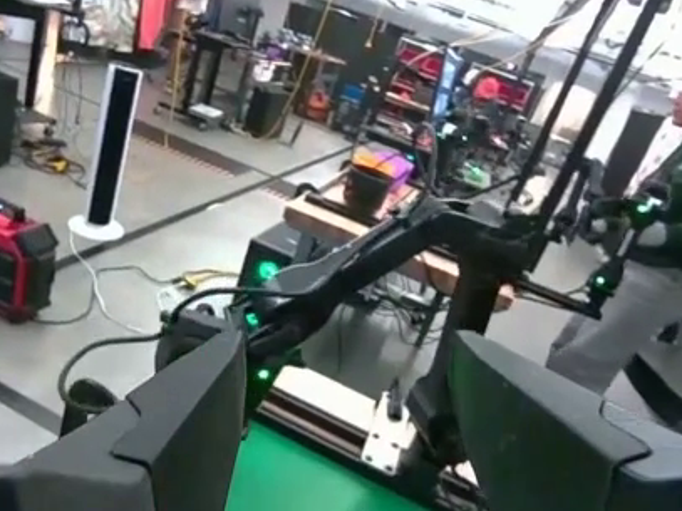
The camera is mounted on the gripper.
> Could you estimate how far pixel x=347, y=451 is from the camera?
766 mm
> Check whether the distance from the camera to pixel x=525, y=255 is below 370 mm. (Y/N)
N
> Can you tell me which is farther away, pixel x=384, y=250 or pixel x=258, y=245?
Pixel x=258, y=245
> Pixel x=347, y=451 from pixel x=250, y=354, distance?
306 mm
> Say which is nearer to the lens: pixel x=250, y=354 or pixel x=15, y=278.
Pixel x=250, y=354
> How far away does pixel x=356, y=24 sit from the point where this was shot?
5397 mm
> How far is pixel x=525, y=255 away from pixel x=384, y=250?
155 mm
